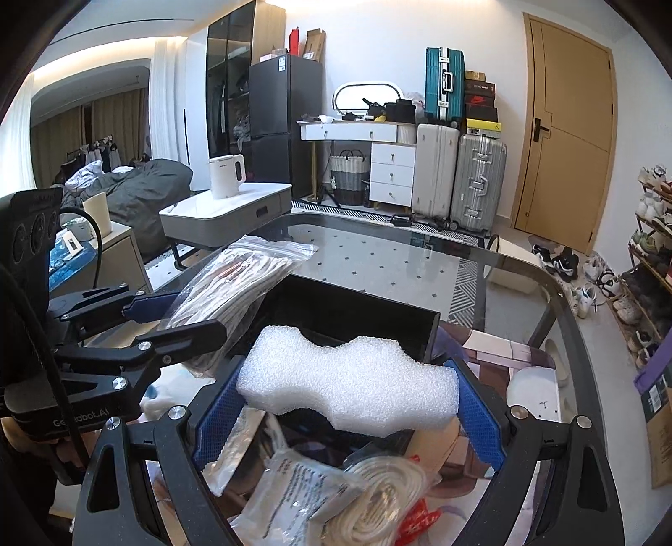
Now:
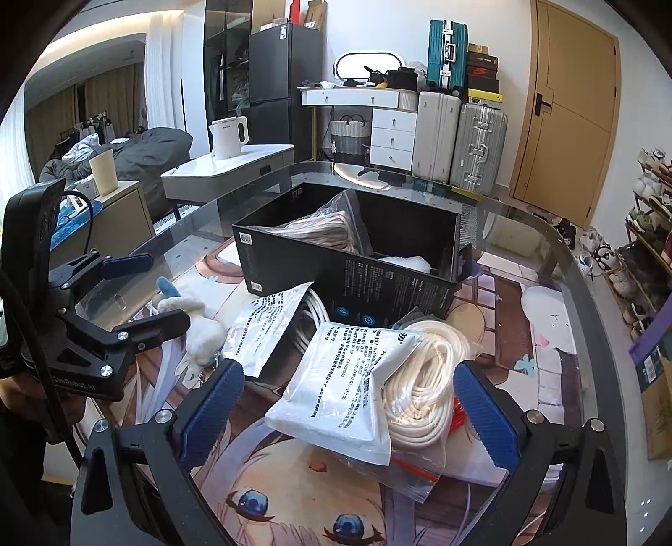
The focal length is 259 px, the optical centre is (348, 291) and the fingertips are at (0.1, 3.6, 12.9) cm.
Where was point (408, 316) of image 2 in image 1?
[363, 450]
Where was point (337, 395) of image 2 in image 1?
[284, 526]
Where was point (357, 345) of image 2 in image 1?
[304, 484]
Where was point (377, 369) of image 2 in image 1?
[315, 517]
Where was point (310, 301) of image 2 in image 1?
[270, 421]
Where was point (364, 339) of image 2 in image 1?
[310, 481]
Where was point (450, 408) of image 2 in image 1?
[390, 540]
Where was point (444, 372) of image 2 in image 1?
[388, 512]
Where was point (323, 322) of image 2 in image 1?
[280, 447]
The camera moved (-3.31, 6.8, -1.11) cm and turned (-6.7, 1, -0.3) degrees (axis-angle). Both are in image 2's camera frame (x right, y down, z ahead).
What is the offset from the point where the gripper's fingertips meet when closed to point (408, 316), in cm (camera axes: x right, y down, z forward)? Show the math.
Same point in image 1: (363, 450)
Lens distortion: too large to triangulate
Depth ≈ 16.3 cm
Right of the camera = (x - centre x) · depth / focal length = (408 - 348) · 16.3 / 259 = 3.8 cm
Down from the camera = (y - centre y) · depth / focal length = (316 - 291) · 16.3 / 259 = 1.6 cm
Offset = (right, down, depth) - fingertips = (3.8, 1.6, 16.3) - (0.1, 3.6, 12.9) = (3.7, -2.0, 3.4) cm
If I closed now, would that point be between the fingertips? no
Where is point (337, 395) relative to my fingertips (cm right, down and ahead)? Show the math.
Same point in image 1: (284, 526)
Lens distortion: too large to triangulate
Depth ≈ 12.1 cm
Right of the camera ≈ -0.6 cm
Down from the camera ≈ 5.2 cm
Offset = (right, down, depth) - fingertips = (-0.6, 5.2, 12.1) - (0.1, 3.6, 12.9) = (-0.7, 1.6, -0.8) cm
If I closed now, would that point be between the fingertips? maybe
